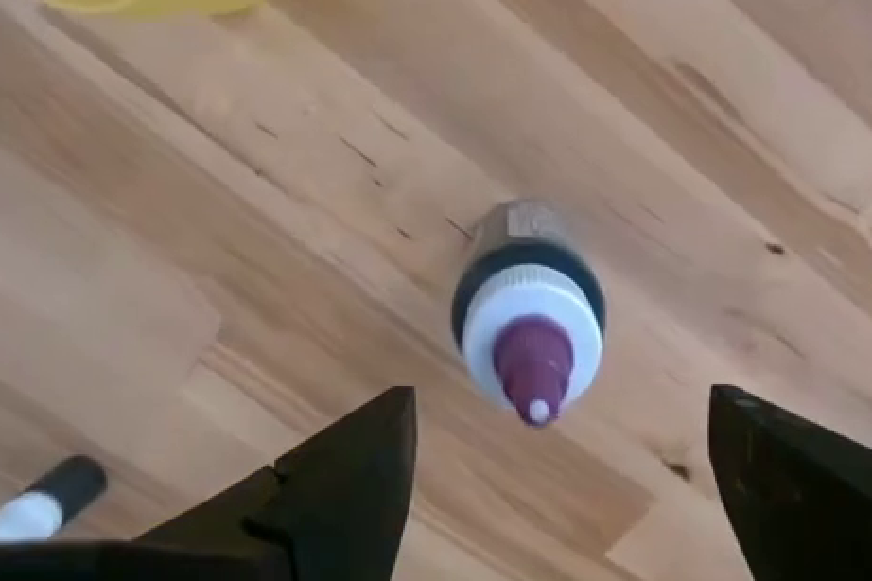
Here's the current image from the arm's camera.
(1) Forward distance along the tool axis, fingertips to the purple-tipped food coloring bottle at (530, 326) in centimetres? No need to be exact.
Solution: around 1 centimetre
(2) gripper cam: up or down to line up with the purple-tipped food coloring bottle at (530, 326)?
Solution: up
